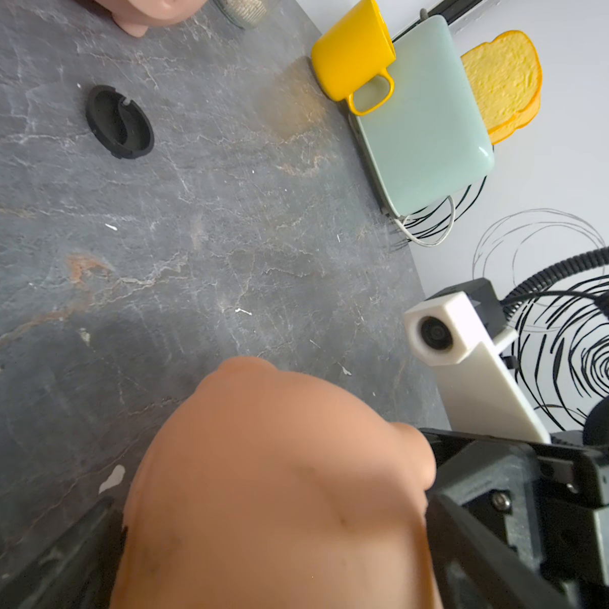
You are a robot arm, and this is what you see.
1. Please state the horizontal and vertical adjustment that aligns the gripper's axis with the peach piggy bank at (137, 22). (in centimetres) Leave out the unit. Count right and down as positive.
[-7.5, -13.6]
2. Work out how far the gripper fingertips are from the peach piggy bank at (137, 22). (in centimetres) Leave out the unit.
23.5
